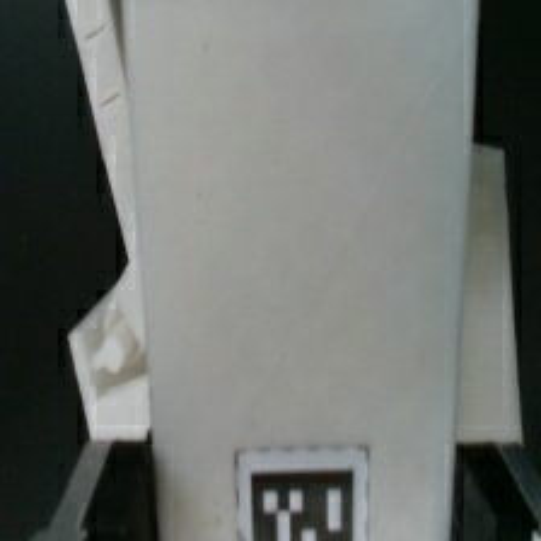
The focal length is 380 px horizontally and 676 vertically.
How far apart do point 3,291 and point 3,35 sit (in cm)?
9.2

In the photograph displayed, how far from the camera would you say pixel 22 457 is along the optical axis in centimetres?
26.7

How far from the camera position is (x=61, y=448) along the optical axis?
26.5 centimetres

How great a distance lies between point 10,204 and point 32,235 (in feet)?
0.06

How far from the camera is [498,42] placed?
8.76 inches

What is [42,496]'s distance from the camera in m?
0.27

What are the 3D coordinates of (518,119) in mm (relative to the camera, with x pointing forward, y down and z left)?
(228, -49, -145)

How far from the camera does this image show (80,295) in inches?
9.89

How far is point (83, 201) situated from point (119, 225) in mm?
24

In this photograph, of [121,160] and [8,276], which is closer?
[121,160]

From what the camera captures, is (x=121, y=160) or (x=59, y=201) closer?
(x=121, y=160)

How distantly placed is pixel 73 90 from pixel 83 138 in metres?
0.02

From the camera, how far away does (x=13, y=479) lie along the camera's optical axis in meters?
0.27

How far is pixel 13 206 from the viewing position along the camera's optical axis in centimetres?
24.4

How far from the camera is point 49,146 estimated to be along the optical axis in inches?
9.36

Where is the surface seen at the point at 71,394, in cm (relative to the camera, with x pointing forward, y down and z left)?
(26.0, 4.9, 13.8)
